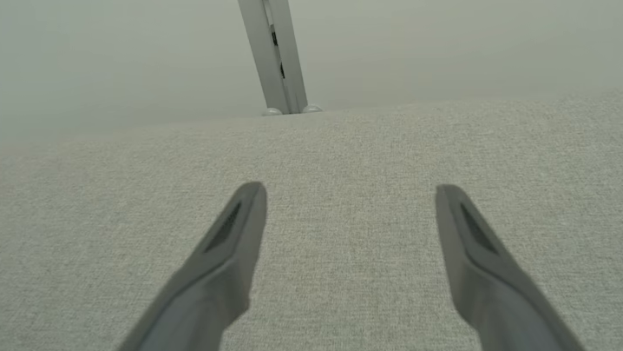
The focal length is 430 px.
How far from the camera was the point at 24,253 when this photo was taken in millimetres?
314

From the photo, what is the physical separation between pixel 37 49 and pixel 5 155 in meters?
0.372

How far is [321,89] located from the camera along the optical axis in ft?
2.376

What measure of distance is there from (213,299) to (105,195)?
317 mm

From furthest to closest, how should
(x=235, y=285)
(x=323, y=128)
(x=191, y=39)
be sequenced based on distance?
1. (x=191, y=39)
2. (x=323, y=128)
3. (x=235, y=285)

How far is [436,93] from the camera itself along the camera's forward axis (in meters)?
0.696

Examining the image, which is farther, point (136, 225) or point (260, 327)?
point (136, 225)

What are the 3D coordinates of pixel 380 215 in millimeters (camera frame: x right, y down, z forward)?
(45, 26, 278)

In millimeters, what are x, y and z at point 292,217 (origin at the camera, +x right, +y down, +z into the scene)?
(-12, 28, 291)

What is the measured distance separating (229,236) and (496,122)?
1.076 ft

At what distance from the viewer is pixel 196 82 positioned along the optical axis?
751 mm

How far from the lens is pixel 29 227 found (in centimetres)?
34.0

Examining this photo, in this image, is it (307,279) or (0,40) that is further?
(0,40)

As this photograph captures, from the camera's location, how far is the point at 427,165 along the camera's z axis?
317 mm

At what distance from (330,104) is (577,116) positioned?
44.0 cm

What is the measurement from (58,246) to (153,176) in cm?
8.8

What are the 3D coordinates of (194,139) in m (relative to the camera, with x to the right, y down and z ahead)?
(-0.114, -0.036, 0.426)

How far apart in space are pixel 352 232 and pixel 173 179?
0.170 m

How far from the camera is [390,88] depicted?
703 millimetres

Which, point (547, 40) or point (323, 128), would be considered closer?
point (323, 128)

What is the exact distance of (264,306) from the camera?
0.237m

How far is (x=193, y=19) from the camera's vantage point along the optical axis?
687mm

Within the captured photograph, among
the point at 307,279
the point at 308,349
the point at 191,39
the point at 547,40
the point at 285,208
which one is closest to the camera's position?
the point at 308,349
